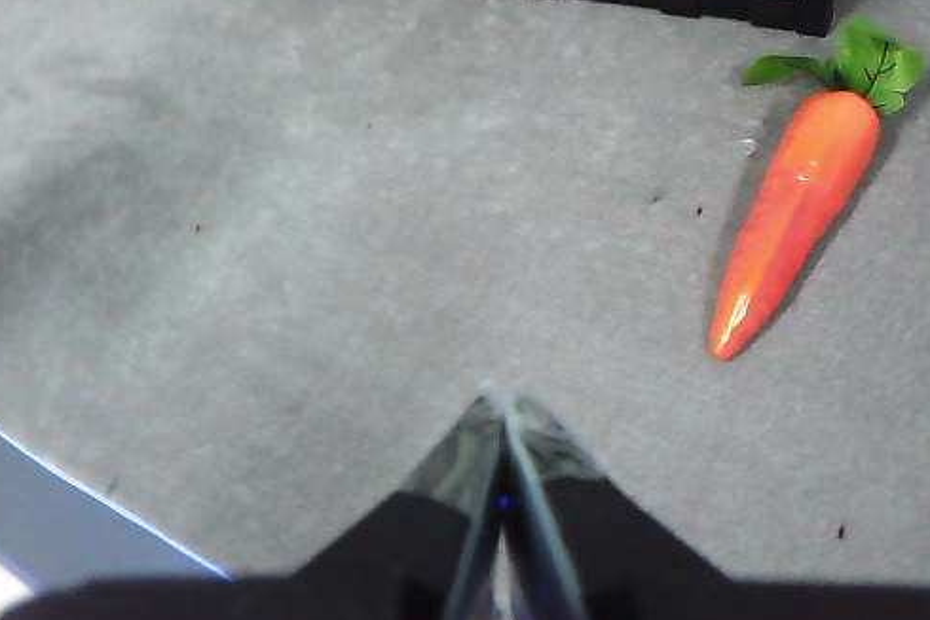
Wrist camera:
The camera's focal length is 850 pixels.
Determine whether the carrot is within 60 cm of the end-effector fingertips.
=> yes
